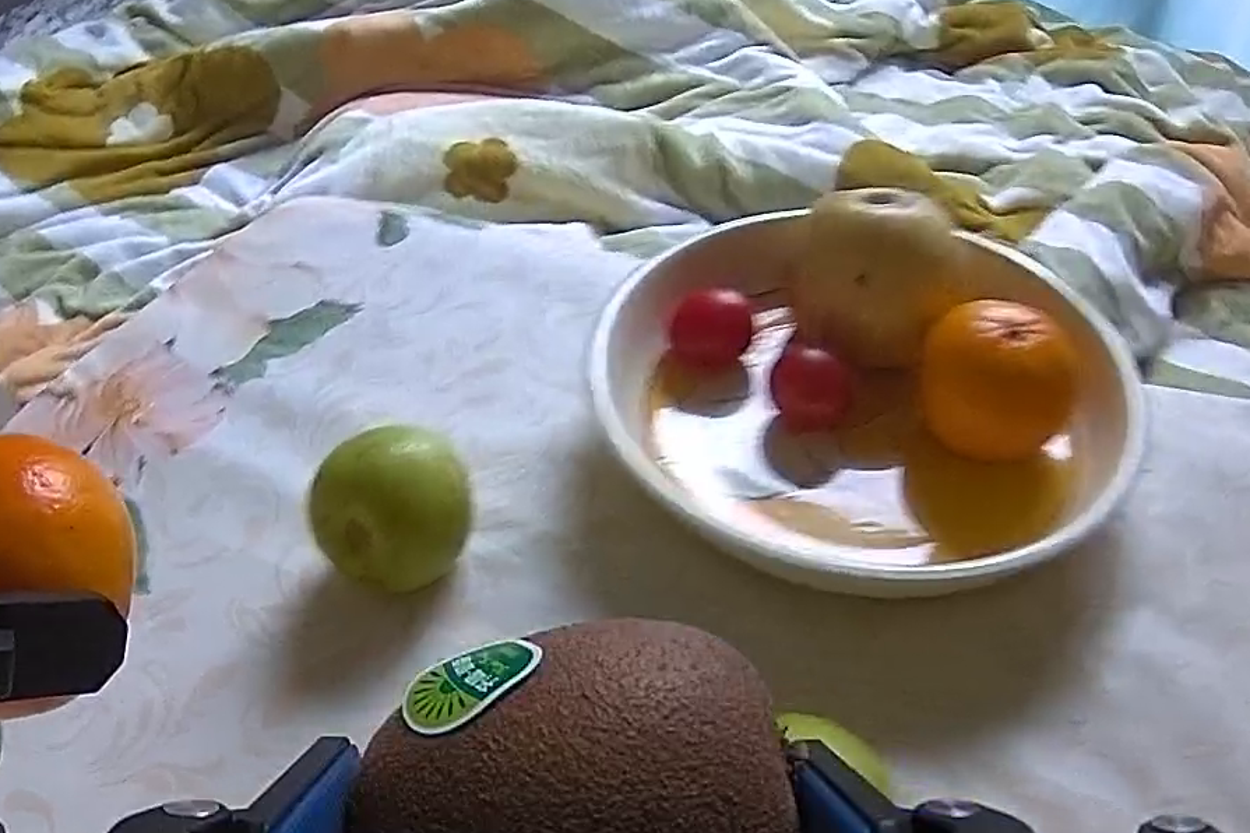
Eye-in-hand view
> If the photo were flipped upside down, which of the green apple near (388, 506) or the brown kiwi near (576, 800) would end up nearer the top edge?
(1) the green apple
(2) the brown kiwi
2
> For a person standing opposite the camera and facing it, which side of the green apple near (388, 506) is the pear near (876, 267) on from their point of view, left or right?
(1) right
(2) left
2
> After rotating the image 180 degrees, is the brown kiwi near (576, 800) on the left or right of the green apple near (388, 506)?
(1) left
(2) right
1
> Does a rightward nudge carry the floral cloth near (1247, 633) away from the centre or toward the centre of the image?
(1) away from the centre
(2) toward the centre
1
